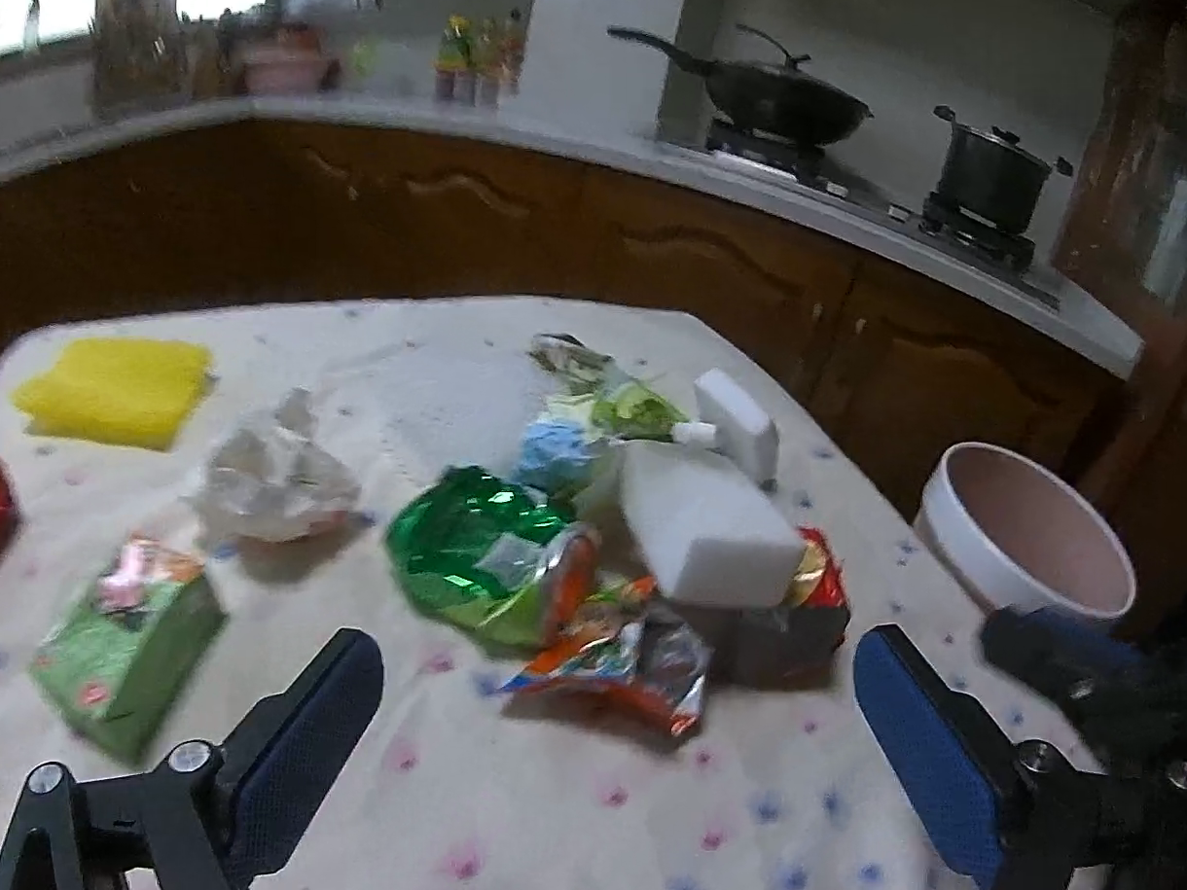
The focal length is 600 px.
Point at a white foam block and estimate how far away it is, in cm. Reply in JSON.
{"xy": [709, 537], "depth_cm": 19.6}
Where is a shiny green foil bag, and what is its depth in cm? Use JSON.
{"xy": [493, 559], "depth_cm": 24.3}
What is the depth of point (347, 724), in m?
0.091
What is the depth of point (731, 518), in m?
0.208
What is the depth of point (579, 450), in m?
0.259
